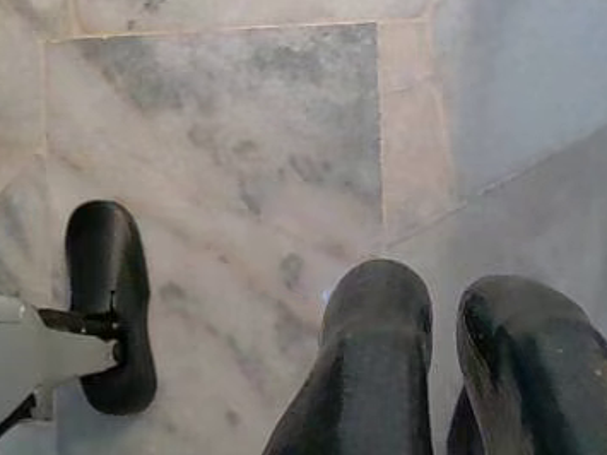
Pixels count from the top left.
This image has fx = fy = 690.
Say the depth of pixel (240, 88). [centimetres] 64.4 centimetres
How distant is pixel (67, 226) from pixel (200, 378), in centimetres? 18.8 centimetres
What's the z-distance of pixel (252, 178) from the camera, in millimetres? 640 millimetres
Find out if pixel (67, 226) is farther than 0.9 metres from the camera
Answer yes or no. no
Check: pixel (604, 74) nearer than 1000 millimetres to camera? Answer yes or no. yes
